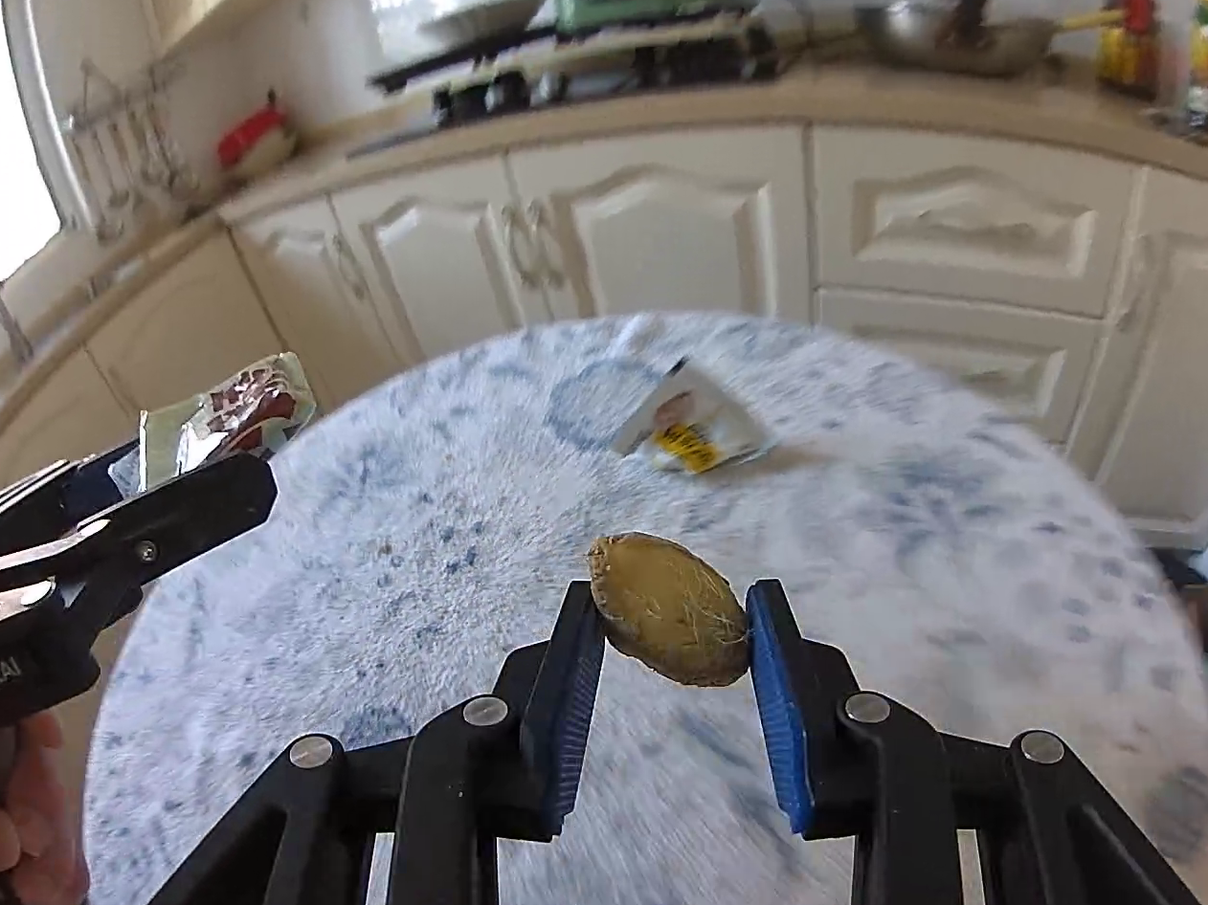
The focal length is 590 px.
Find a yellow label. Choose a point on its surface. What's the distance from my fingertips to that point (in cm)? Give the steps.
Where the fingertips would meet: pixel (672, 608), depth ≈ 12.9 cm
Yellow label: pixel (684, 441), depth ≈ 27.3 cm
Ahead = object depth − fingertip depth = 27.3 − 12.9 = 14.4 cm
Right of the fingertips ≈ 0.7 cm
Down from the fingertips ≈ -3.8 cm
Straight-line distance = √(ahead² + right² + down²) = √(14.4² + 0.7² + (-3.8)²) = 14.9 cm
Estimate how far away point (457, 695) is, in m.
0.205
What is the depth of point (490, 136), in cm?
68.6
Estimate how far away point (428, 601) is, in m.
0.242
